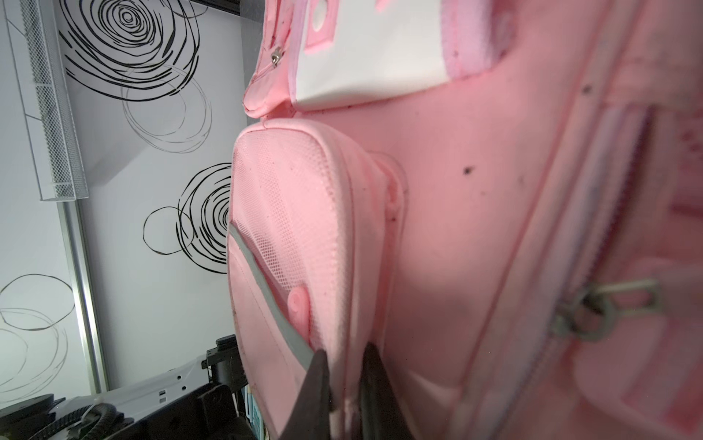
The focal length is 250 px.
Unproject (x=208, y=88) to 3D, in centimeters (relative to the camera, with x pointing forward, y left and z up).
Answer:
(67.6, 37.1, 33.4)

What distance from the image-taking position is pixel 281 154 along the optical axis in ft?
0.383

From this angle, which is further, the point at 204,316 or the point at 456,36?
the point at 204,316

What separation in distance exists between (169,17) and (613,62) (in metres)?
0.872

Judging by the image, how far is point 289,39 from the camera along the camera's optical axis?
171 millimetres

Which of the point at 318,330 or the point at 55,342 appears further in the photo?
the point at 55,342

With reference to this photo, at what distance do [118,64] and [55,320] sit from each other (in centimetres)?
58.2

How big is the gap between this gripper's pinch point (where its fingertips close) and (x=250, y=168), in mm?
125

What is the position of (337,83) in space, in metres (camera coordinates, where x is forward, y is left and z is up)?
(0.114, 0.003, 0.059)

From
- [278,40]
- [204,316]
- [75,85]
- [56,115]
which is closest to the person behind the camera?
[278,40]

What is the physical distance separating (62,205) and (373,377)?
784 millimetres

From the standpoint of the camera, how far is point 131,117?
601 mm

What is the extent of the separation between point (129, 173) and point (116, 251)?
0.607 feet

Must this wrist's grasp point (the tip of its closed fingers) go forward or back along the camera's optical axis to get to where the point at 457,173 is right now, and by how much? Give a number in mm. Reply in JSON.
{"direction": "back", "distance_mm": 24}

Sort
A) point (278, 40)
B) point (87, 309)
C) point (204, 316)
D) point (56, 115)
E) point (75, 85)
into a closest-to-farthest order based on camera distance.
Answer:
1. point (278, 40)
2. point (56, 115)
3. point (75, 85)
4. point (87, 309)
5. point (204, 316)

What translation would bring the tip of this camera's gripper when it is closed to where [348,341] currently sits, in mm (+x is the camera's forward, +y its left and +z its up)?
(-15, -3, 13)

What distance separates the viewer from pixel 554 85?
54mm

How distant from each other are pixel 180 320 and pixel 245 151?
2.430 ft

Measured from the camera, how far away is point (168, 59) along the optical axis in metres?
0.624

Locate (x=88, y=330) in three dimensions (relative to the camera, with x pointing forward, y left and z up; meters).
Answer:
(0.592, 0.617, -0.254)

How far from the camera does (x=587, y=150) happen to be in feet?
0.168

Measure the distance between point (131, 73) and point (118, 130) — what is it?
0.438ft

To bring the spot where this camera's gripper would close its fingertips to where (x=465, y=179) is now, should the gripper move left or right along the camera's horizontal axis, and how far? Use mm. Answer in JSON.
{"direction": "right", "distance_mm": 35}

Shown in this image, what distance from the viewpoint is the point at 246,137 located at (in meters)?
0.171

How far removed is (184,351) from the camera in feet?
2.367

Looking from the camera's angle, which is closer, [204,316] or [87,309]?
[87,309]

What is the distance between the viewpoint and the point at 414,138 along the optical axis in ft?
0.276
